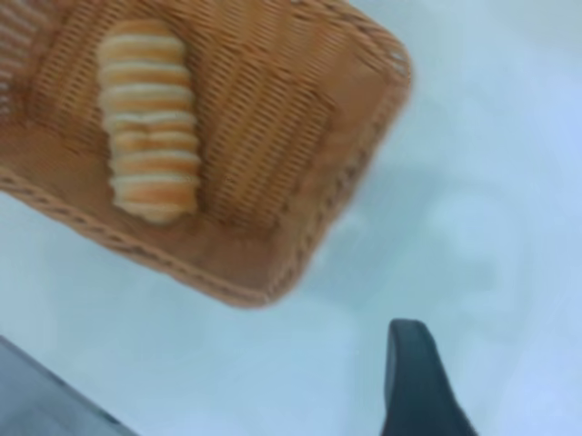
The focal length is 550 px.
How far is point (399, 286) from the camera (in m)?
0.44
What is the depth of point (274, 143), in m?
0.43
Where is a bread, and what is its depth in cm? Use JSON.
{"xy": [150, 117], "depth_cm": 37.8}
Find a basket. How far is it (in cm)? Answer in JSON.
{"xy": [300, 226], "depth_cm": 37.1}
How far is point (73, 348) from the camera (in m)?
0.45
